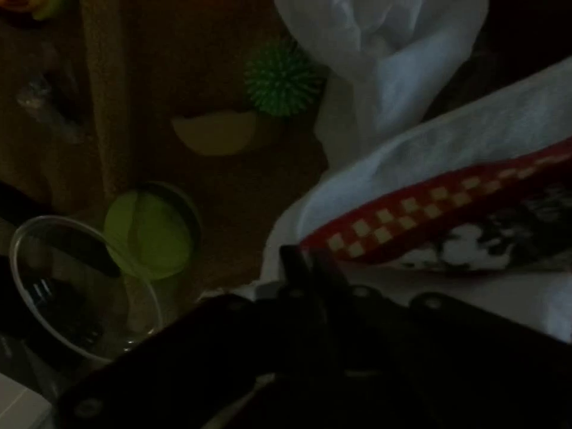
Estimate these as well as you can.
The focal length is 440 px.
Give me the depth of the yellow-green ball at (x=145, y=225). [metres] roughly 0.257 m
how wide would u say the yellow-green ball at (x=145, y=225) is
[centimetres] roughly 4.9 cm
